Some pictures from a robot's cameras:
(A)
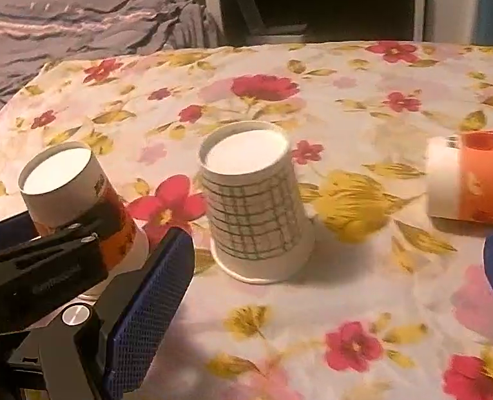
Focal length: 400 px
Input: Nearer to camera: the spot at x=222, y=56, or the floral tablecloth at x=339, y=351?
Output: The floral tablecloth at x=339, y=351
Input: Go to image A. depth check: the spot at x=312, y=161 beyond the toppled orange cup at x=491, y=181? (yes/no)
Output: Yes
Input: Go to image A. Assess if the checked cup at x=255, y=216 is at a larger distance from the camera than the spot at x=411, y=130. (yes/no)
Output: No
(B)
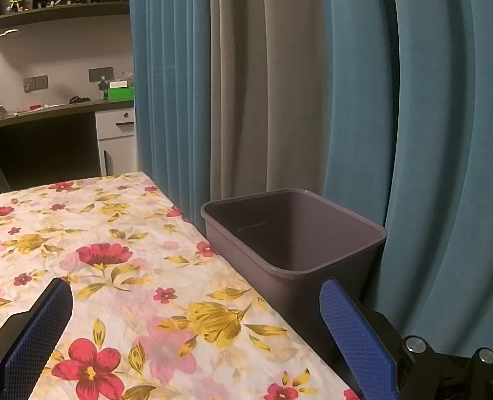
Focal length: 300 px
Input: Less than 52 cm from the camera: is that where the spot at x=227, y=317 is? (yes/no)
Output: Yes
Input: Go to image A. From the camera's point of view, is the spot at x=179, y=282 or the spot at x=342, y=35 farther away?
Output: The spot at x=342, y=35
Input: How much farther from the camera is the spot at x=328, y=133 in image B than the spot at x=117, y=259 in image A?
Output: 30.5 cm
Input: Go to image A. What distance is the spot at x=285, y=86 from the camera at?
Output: Around 42.8 cm
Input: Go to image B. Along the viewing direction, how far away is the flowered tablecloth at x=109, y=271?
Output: Around 37.0 cm
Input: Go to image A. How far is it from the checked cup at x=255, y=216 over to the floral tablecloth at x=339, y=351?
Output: Around 8.5 cm
